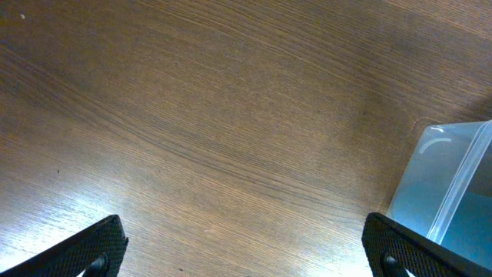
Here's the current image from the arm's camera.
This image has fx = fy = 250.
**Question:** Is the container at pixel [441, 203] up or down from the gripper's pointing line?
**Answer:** Down.

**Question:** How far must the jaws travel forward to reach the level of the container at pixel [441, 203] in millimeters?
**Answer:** 93 mm.

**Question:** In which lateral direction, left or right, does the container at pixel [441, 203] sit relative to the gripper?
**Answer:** Right.

